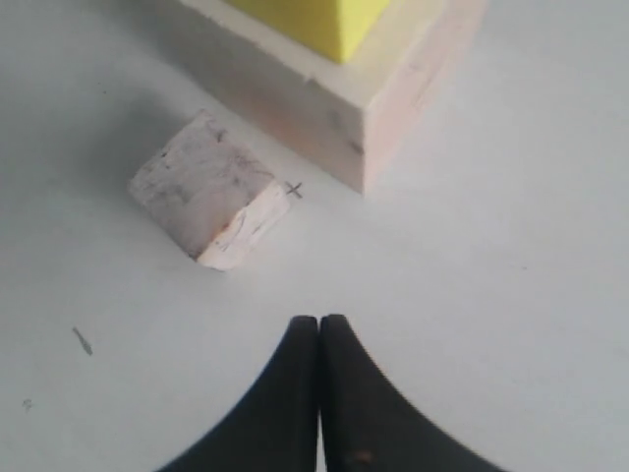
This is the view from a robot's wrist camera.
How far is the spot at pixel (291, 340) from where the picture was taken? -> Approximately 10.1 cm.
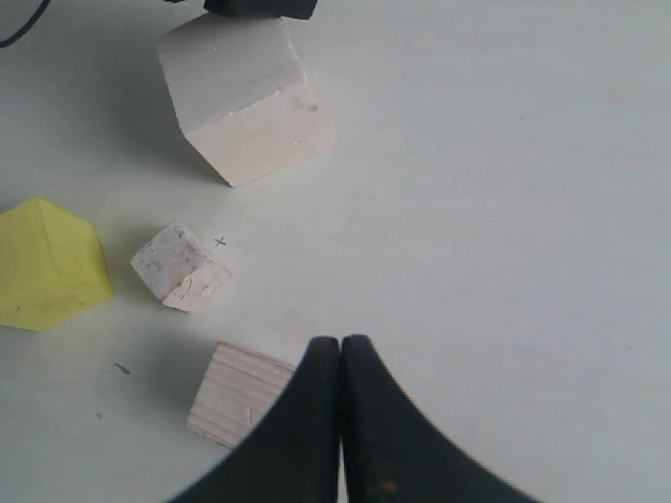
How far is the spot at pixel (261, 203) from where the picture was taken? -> Approximately 36.9 cm.
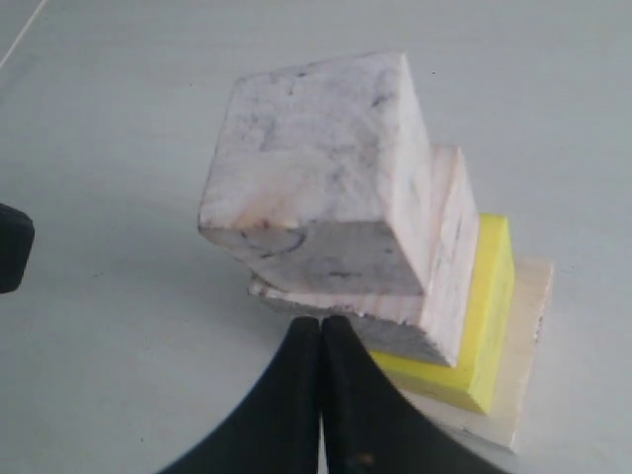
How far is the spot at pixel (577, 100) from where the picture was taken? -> Approximately 32.2 cm.
